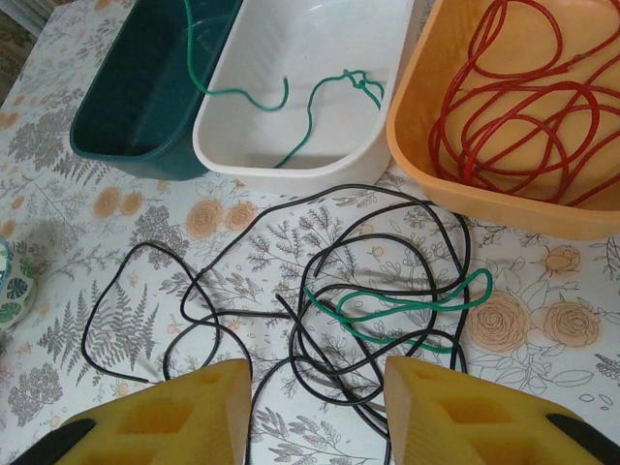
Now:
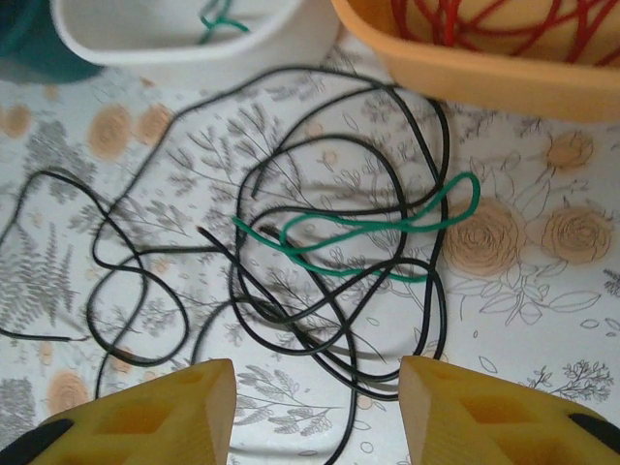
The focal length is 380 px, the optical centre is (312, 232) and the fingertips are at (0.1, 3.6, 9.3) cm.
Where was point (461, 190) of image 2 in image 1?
[479, 281]
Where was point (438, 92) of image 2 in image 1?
[462, 210]
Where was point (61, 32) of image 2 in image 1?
[197, 150]
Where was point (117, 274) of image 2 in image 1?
[195, 330]
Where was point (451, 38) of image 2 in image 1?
[471, 173]
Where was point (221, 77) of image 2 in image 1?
[300, 187]
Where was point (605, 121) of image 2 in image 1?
[588, 240]
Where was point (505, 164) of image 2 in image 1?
[513, 265]
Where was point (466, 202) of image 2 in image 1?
[483, 290]
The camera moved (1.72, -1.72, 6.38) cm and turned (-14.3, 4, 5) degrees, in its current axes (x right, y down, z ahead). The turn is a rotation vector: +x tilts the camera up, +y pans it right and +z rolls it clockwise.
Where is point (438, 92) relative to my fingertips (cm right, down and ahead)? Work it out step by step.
Match in image 1: (462, 210)
Lens distortion: small
Corrected for the turn = (462, 210) rotated by (14.3, -4, -5) degrees = (432, 101)
Shift in y = 101 - 92 = 9 px, too small to triangulate
Depth by eye ≈ 18.0 cm
Right of the camera = (x - centre x) · depth / focal length = (438 - 312) · 18.0 / 380 = 6.0 cm
Down from the camera = (y - centre y) · depth / focal length = (92 - 232) · 18.0 / 380 = -6.6 cm
From the fingertips = (right, down, depth) - fingertips = (6.0, -6.6, 18.0) - (0.1, 3.6, 9.3) = (5.9, -10.2, 8.7) cm
Would closing now pinch that exact spot? no
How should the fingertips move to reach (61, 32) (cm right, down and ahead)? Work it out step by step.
Match in image 1: (197, 150)
Lens distortion: small
Corrected for the turn = (197, 150) rotated by (14.3, -4, -5) degrees = (143, 52)
Shift in x = 143 - 61 = 82 px
Pixels from centre = 143 - 312 = -169 px
Depth = (focal length · move right - pixels from centre · move ahead) / shift = (380 · 1.72 - (-169) · 6.38) / 82 = (653.6 - (-1078.22)) / 82 = 1731.82 / 82 = 21.1 cm
Right of the camera ≈ -14.2 cm
Down from the camera ≈ -11.3 cm
From the fingertips = (right, down, depth) - fingertips = (-14.2, -11.3, 21.1) - (0.1, 3.6, 9.3) = (-14.3, -14.9, 11.8) cm
Would closing now pinch that exact spot? no
